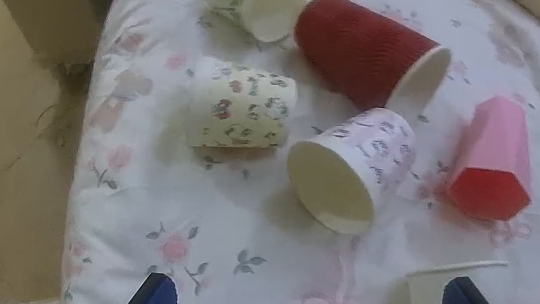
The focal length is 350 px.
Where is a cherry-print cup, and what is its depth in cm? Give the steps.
Position in the image: (244, 111)
Edge pixels: (188, 101), (292, 110)
Size in pixels = sqrt((292 - 188)**2 + (110 - 101)**2) = 104 px
Physical size ~ 6.9 cm
Depth = focal length * physical size / size in pixels = 350 * 6.9 / 104 = 23.2 cm
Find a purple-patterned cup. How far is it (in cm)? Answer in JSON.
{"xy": [352, 171], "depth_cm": 19.6}
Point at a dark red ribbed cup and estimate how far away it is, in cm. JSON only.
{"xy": [364, 51], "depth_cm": 24.9}
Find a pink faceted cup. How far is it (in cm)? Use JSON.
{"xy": [495, 159], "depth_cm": 22.9}
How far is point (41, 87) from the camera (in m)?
0.820
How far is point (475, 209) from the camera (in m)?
0.266
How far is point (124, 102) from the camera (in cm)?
25.1
